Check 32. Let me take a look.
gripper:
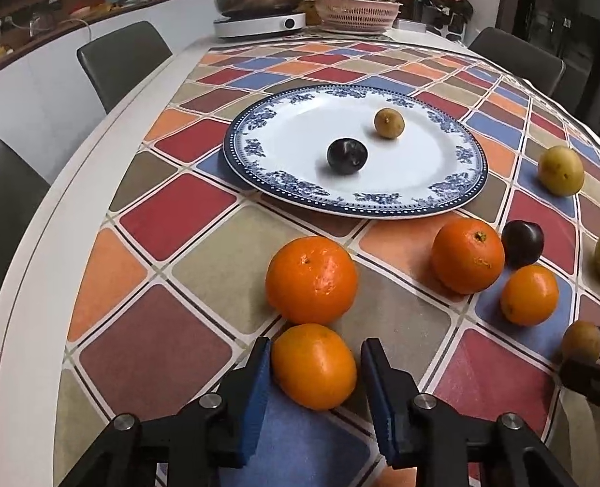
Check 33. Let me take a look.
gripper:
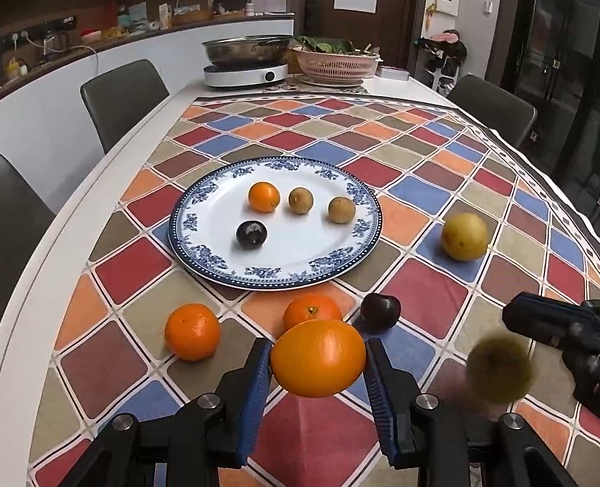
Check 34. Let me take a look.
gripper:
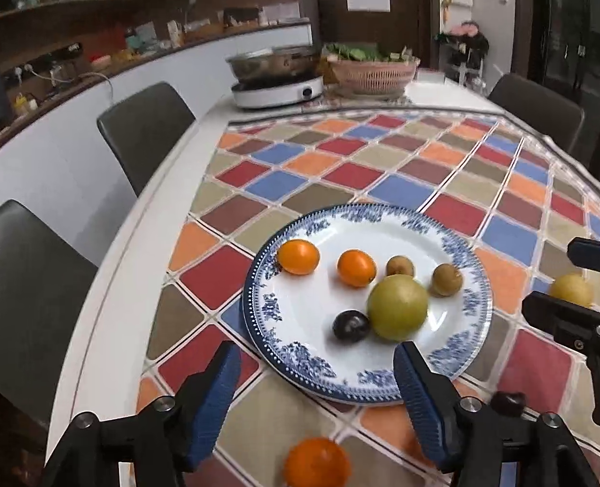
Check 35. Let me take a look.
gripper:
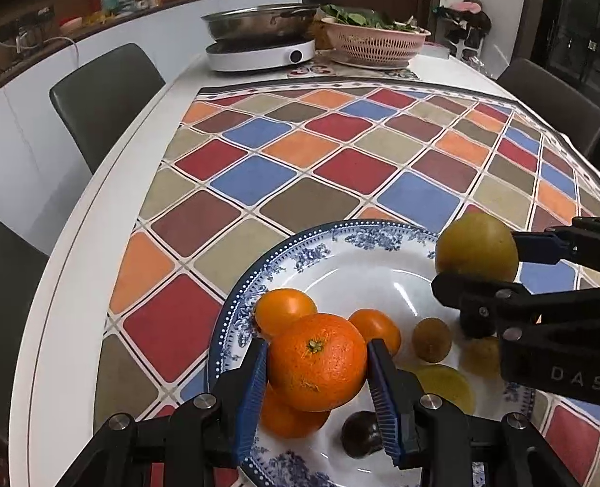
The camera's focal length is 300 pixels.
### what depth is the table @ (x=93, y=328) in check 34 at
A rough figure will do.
Approximately 0.26 metres.

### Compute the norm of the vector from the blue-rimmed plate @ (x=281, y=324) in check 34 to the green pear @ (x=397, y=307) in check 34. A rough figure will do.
~0.09 metres

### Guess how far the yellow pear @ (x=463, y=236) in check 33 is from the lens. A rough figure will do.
It's about 0.24 metres away.

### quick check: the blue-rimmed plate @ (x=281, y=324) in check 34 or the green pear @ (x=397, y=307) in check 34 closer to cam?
The green pear is nearer the lens.

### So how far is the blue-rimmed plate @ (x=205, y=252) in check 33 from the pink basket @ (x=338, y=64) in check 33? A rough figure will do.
About 0.67 metres, straight-line.

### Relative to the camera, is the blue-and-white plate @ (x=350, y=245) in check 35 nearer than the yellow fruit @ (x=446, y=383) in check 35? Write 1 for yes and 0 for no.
0

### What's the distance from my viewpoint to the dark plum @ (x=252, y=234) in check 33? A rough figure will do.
The depth is 0.26 metres.

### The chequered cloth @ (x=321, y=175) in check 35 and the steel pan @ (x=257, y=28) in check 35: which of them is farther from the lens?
I'd go with the steel pan.

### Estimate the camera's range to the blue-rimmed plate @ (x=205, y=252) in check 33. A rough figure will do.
Close to 0.26 metres.

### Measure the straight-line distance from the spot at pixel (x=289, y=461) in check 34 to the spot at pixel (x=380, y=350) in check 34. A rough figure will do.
It comes to 0.11 metres.

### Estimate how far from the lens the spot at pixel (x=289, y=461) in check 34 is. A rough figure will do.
That's 0.14 metres.

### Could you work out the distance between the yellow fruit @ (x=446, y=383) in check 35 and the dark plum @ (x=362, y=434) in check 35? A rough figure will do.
My estimate is 0.05 metres.

